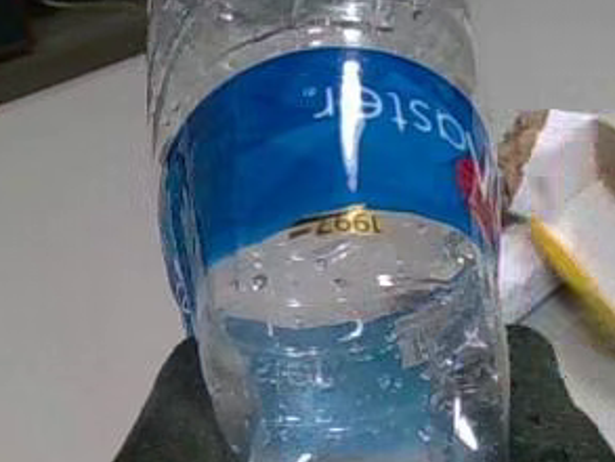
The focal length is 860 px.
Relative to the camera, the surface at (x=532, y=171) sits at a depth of 11 inches.
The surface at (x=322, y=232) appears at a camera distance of 3 inches.
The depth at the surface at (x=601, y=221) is 11 inches.
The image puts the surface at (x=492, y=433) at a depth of 3 inches.
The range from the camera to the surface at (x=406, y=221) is 3 inches.
